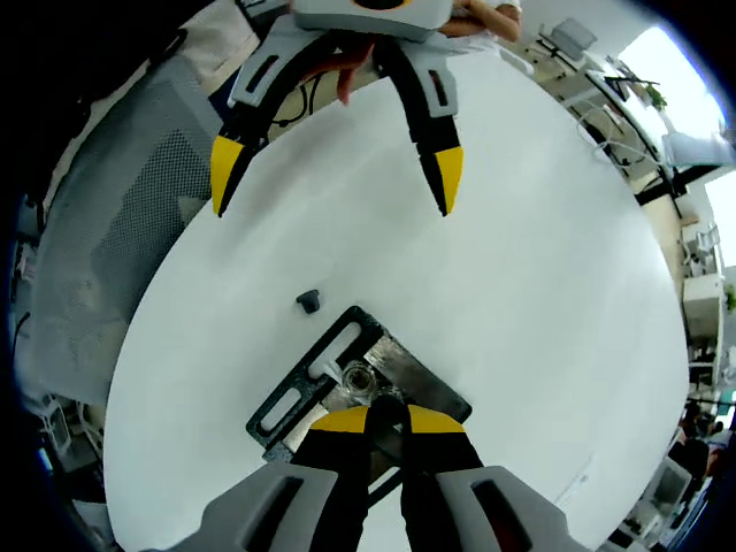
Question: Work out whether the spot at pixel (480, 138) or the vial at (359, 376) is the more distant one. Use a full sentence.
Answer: In this photo, of the spot at pixel (480, 138) and the vial at (359, 376), the more distant one is the spot at pixel (480, 138).

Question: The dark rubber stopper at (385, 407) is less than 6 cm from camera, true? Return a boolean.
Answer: false

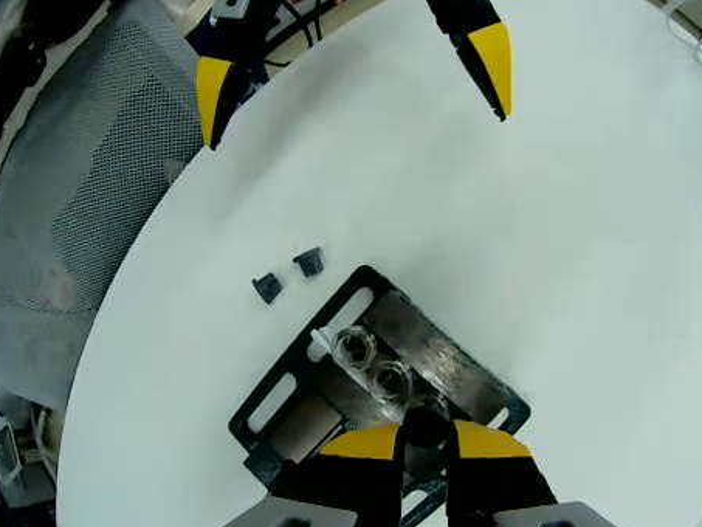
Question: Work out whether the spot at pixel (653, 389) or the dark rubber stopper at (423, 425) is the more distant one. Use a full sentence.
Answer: In this photo, of the spot at pixel (653, 389) and the dark rubber stopper at (423, 425), the more distant one is the spot at pixel (653, 389).

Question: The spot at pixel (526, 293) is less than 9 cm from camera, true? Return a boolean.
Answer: false

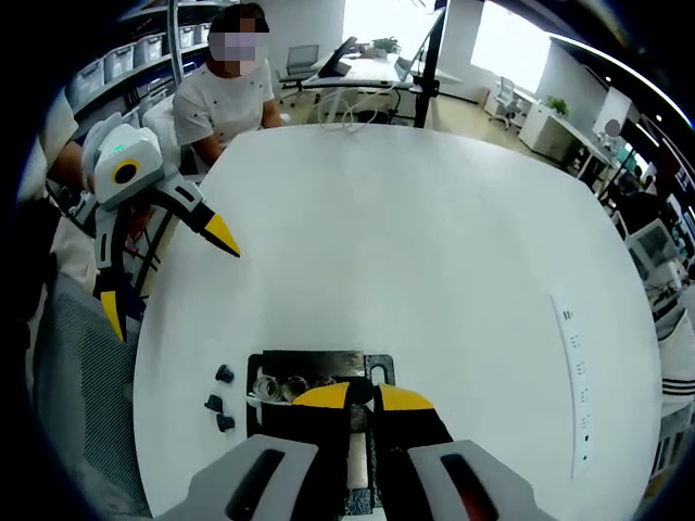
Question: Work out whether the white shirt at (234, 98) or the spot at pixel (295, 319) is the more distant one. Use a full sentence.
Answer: In this photo, of the white shirt at (234, 98) and the spot at pixel (295, 319), the more distant one is the white shirt at (234, 98).

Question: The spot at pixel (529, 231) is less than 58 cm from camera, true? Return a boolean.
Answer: true

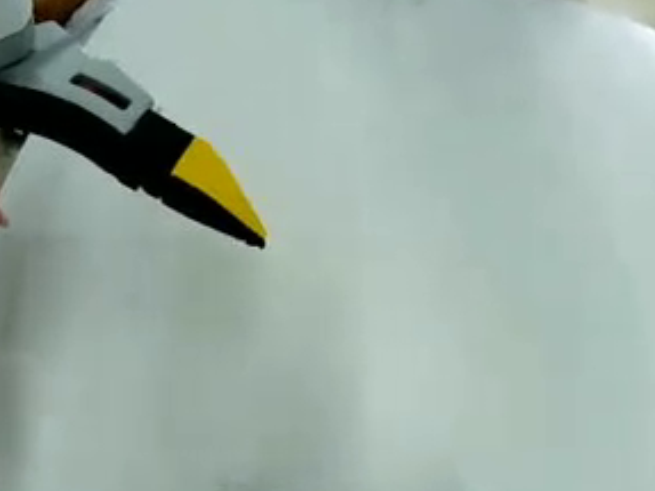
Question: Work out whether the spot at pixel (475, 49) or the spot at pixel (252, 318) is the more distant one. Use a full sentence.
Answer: In this photo, of the spot at pixel (475, 49) and the spot at pixel (252, 318), the more distant one is the spot at pixel (475, 49).

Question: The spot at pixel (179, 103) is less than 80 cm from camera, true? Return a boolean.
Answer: true

